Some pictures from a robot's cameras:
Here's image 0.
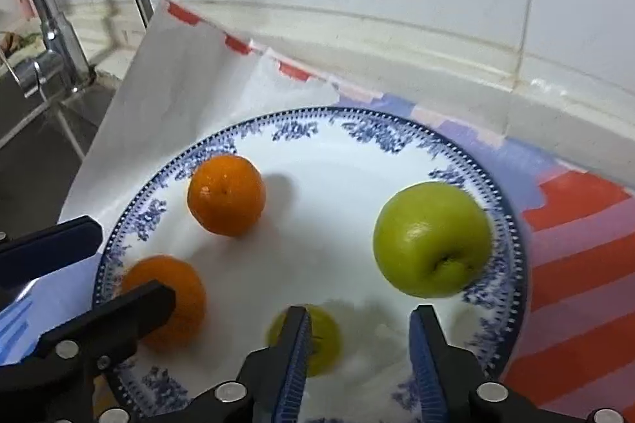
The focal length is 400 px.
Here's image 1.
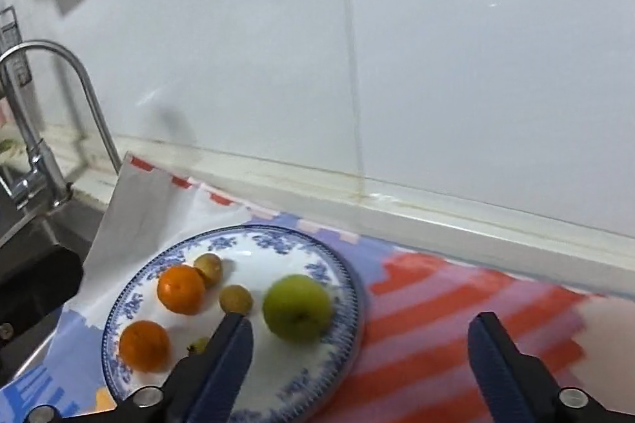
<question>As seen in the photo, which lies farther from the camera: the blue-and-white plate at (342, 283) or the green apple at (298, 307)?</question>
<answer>The blue-and-white plate</answer>
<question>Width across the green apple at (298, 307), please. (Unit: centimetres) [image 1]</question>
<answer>5.1 cm</answer>
